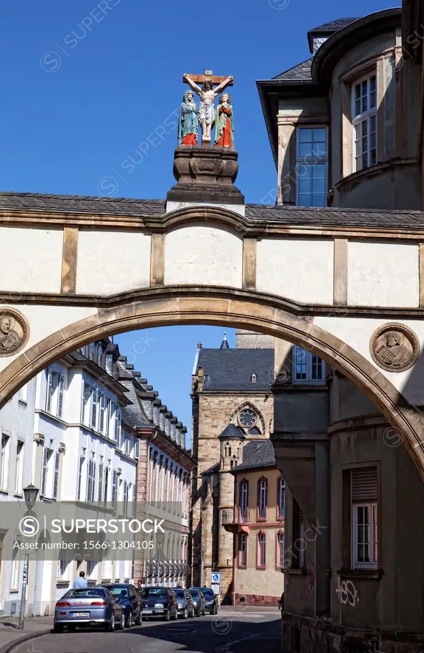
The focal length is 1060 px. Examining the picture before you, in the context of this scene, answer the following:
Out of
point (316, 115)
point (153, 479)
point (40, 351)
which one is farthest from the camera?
point (153, 479)

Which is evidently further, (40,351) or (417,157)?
(417,157)

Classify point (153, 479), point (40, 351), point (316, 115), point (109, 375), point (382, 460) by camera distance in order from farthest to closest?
point (153, 479) → point (109, 375) → point (316, 115) → point (382, 460) → point (40, 351)

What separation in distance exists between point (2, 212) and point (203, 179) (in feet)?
9.74

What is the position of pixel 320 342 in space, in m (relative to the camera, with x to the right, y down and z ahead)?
(1.55, 0.22, 15.15)

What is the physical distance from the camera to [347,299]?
15.3 metres

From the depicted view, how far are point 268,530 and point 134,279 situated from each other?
2064 inches

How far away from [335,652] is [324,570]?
2010 millimetres

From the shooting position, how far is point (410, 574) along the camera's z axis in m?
17.7

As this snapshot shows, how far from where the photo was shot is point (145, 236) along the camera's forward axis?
50.3ft

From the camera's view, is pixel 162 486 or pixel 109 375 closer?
pixel 109 375

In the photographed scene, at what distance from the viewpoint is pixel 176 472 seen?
259ft

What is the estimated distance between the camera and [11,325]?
1507cm

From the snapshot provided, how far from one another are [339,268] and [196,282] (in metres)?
2.08

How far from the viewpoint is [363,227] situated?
15367mm

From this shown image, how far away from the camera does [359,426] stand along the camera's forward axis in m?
19.2

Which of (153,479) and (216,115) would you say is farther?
(153,479)

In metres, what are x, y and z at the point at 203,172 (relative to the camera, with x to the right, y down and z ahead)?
(-0.12, -2.29, 15.77)

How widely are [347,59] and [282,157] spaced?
3240mm

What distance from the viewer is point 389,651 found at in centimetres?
1752

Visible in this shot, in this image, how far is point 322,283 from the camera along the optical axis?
1535 centimetres

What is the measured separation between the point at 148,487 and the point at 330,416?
4311cm

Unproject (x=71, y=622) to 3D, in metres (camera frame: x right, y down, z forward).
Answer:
(-3.87, 8.11, 29.12)
